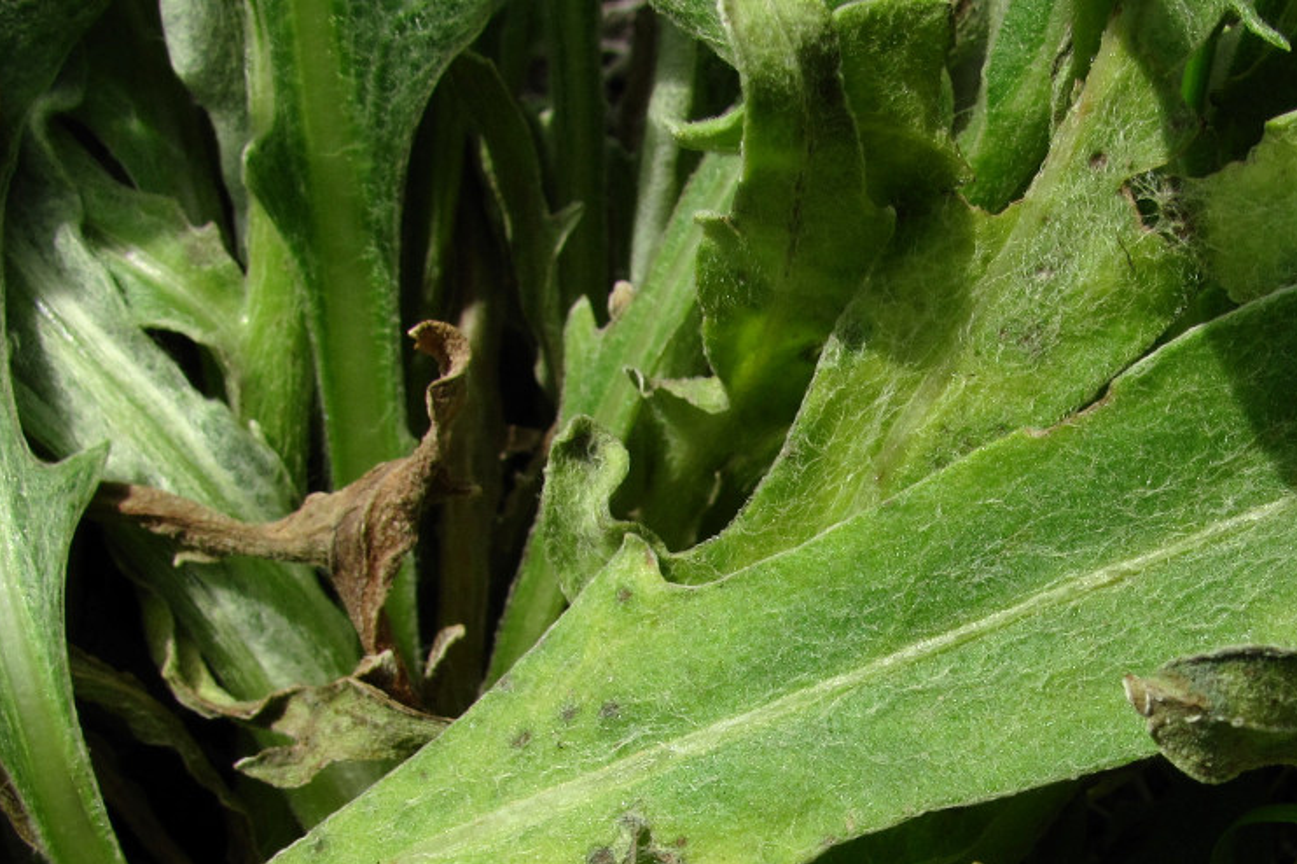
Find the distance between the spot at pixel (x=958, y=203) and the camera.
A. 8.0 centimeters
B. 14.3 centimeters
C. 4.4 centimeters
B.

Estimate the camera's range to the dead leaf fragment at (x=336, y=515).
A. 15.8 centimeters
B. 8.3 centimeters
A.

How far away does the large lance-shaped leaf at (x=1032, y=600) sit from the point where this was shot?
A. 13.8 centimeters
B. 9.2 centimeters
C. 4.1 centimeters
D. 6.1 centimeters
A.

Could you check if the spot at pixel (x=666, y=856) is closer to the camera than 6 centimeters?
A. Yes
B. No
B.

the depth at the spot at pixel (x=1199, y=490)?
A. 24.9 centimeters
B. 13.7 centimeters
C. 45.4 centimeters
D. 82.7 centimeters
B.

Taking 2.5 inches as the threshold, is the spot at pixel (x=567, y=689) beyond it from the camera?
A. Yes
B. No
A.

